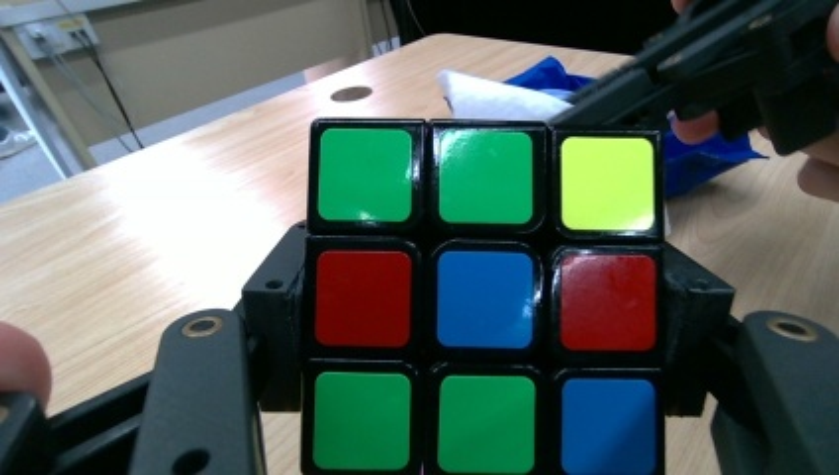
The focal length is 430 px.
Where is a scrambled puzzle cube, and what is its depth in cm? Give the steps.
Position in the image: (481, 321)
Edges: (303, 295), (659, 295)
Apparent span = 659 − 303 = 356 px
Physical span ≈ 6.1 cm
Distance from the camera = focal length × physical span / apparent span = 430 × 6.1 / 356 = 7.4 cm
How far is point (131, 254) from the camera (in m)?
0.292
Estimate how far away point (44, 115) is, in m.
1.275
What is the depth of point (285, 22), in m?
1.548
